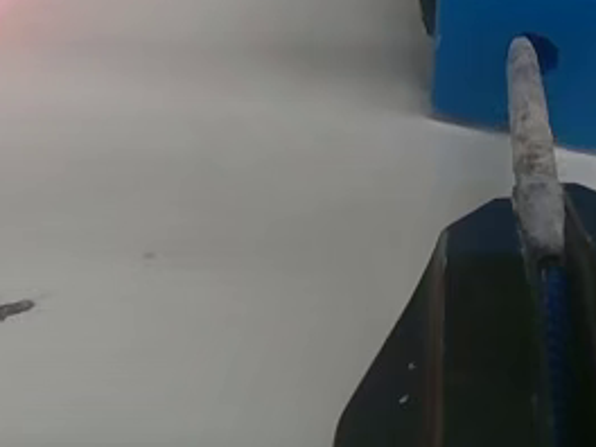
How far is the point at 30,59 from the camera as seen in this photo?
158 millimetres

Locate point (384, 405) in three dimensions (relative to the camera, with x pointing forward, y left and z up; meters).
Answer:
(0.070, -0.007, -0.014)

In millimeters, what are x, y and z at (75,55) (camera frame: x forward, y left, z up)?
(158, 37, 29)

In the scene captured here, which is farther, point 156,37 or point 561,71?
point 156,37

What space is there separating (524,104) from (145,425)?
0.060 m

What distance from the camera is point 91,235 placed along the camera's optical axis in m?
0.131

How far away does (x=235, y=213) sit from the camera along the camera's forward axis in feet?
0.429

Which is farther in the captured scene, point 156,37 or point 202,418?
point 156,37

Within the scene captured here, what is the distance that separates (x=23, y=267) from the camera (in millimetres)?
128

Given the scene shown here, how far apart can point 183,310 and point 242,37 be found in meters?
0.058

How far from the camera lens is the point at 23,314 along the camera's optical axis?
123mm

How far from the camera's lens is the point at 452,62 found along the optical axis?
0.436 ft

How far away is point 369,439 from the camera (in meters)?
0.068

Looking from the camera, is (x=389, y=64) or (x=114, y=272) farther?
(x=389, y=64)

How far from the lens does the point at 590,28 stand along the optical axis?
0.120 metres

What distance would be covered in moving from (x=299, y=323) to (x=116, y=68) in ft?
0.204

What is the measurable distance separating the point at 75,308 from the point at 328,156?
0.041 m

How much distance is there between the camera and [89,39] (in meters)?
0.161

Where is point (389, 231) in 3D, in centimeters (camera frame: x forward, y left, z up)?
(12.6, -1.3, -0.1)

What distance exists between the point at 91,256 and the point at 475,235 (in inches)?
2.48
